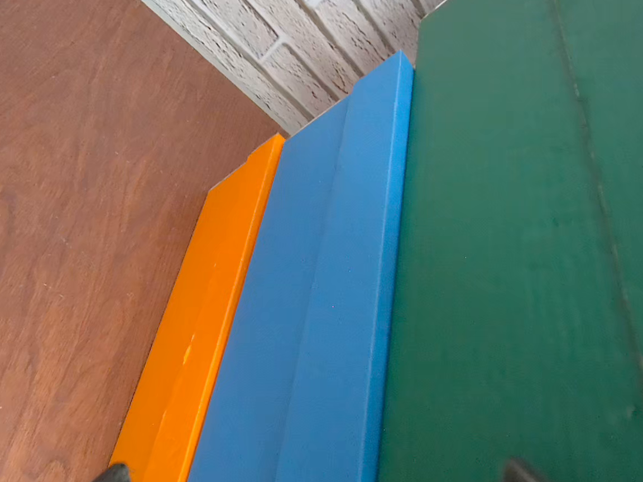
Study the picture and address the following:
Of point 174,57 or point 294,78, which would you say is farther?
point 294,78

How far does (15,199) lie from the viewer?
10.83 inches

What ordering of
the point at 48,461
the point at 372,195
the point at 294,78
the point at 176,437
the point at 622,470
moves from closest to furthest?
the point at 622,470
the point at 372,195
the point at 176,437
the point at 48,461
the point at 294,78

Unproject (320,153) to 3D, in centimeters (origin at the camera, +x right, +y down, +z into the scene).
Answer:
(-0.1, -5.6, 26.3)

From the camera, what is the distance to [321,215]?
22.3 centimetres

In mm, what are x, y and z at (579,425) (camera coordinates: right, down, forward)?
(65, 44, 93)

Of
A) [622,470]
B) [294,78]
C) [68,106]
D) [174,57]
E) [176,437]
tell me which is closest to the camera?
[622,470]

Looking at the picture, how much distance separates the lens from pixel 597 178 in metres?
0.121

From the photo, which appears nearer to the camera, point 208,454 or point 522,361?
point 522,361

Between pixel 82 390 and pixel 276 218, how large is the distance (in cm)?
18.5

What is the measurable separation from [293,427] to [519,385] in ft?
0.291

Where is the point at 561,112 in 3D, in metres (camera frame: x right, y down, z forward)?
(0.089, -0.044, 0.142)

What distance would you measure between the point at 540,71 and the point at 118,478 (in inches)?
7.65

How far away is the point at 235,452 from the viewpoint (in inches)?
6.94

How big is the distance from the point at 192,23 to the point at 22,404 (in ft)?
1.281

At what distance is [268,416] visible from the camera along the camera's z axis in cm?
17.3

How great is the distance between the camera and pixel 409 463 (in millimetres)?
120

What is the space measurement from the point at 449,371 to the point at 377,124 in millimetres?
139

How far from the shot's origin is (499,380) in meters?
0.113

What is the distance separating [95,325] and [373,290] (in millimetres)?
240

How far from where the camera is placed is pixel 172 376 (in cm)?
25.3

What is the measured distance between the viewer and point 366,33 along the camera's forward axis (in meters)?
0.439
